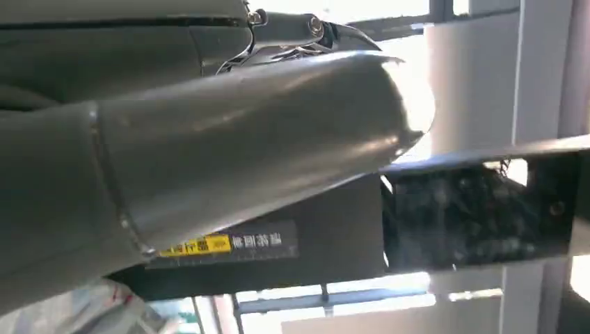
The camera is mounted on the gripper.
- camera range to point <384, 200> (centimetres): 33.5
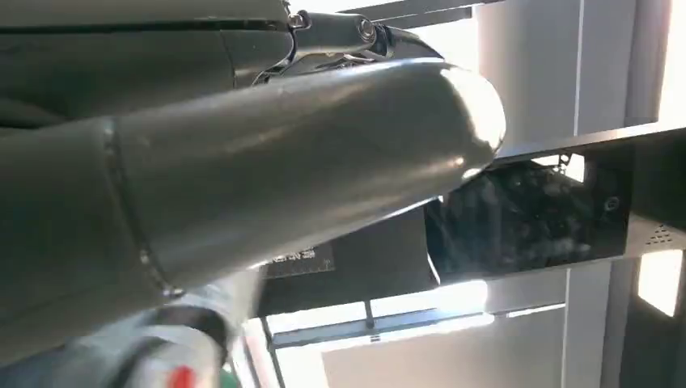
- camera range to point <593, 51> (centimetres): 165.3
